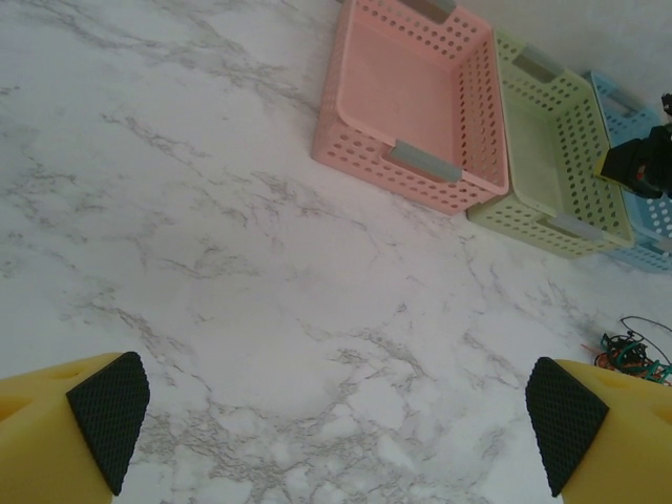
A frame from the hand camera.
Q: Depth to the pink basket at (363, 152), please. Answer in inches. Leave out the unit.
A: 15.7
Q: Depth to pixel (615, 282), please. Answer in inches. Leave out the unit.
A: 23.8
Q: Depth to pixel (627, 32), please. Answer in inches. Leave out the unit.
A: 23.6
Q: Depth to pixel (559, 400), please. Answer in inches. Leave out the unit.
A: 3.3
